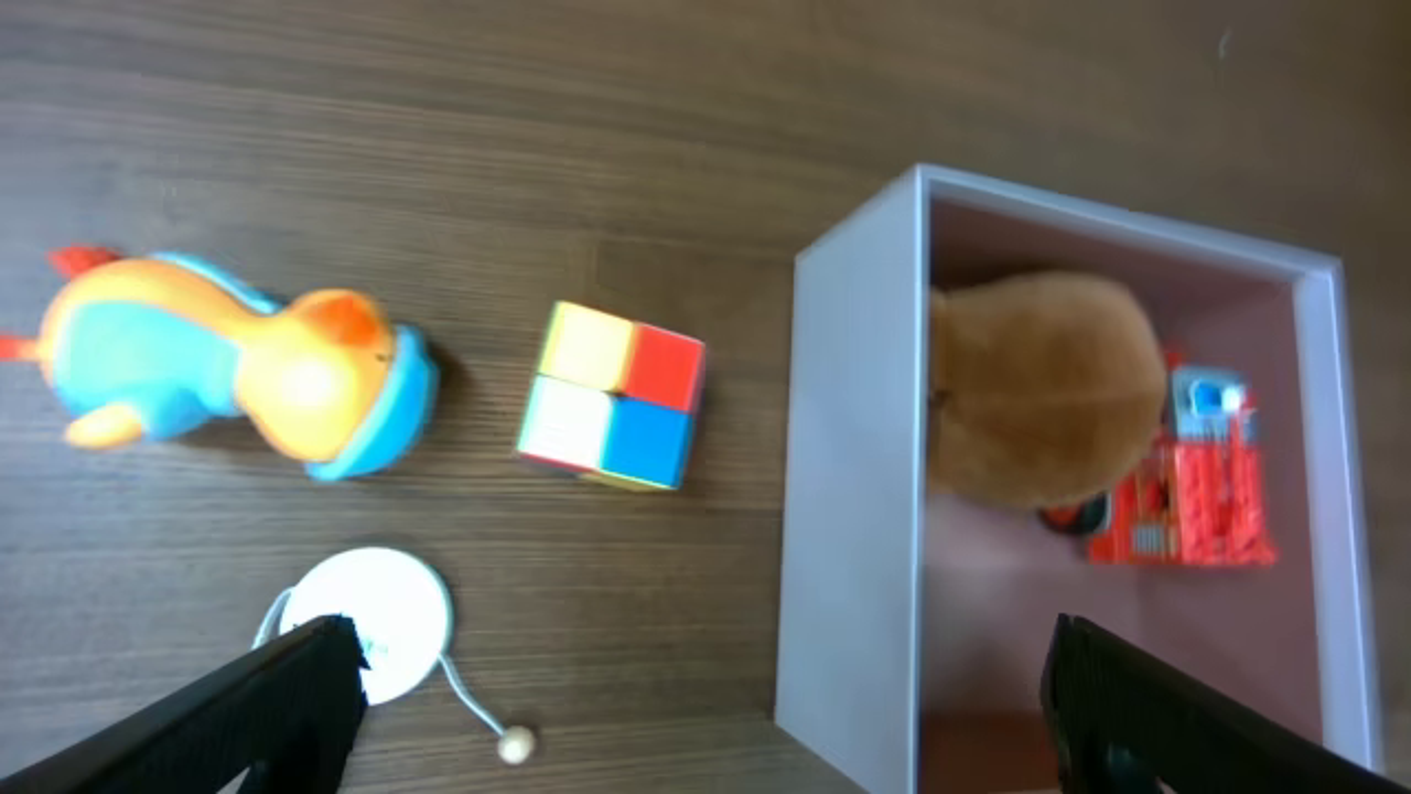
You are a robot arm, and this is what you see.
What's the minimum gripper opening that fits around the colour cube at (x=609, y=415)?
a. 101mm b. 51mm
b. 51mm
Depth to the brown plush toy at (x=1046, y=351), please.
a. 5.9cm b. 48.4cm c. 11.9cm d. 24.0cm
d. 24.0cm
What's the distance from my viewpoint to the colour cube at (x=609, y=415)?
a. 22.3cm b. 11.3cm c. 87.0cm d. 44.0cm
a. 22.3cm
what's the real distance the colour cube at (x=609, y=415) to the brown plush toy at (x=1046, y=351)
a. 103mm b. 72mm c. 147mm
c. 147mm
